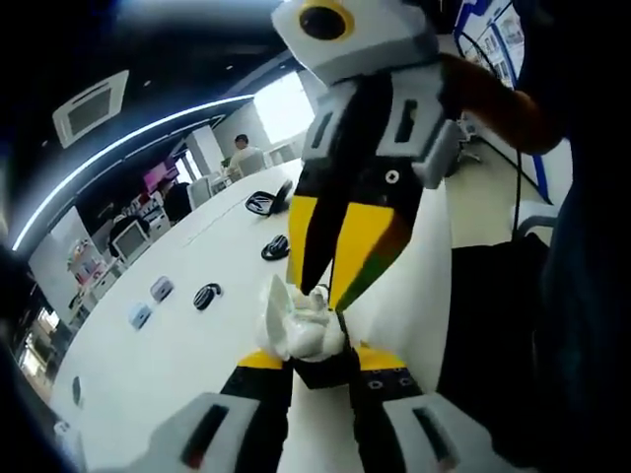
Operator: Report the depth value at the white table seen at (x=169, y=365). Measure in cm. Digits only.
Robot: 15.3
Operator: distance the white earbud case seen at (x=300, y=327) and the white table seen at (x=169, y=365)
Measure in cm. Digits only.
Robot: 19.7
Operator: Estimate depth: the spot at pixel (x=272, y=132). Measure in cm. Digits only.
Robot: 482.7
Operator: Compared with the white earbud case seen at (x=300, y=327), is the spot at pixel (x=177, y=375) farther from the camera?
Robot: Yes
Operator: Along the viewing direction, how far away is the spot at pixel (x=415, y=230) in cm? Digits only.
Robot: 20.1
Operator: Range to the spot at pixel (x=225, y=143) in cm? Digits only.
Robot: 551.2
